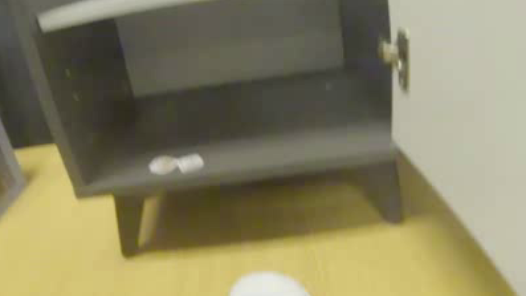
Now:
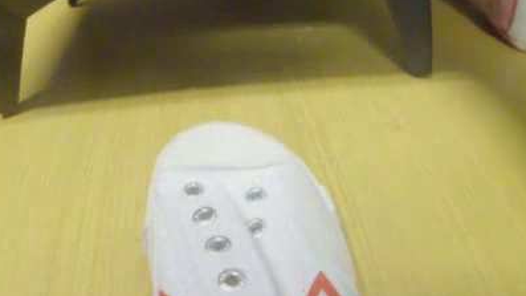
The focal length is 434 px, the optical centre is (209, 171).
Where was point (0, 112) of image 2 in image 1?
[125, 255]
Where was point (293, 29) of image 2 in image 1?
[314, 192]
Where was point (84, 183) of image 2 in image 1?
out of view
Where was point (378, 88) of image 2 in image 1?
[367, 235]
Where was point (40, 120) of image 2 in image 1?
[151, 262]
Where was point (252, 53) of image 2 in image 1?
[286, 214]
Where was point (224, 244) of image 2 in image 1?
out of view
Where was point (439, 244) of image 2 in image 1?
out of view
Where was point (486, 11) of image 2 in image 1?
hidden
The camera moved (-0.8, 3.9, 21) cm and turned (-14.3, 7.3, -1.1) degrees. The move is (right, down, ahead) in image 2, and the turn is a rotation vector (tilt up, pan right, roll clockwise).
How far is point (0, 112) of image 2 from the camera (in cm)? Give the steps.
In image 1: (125, 255)
Lens distortion: too large to triangulate
Depth: about 31.1 cm
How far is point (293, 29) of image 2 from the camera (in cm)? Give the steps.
In image 1: (314, 192)
Lens distortion: too large to triangulate
Depth: about 37.9 cm
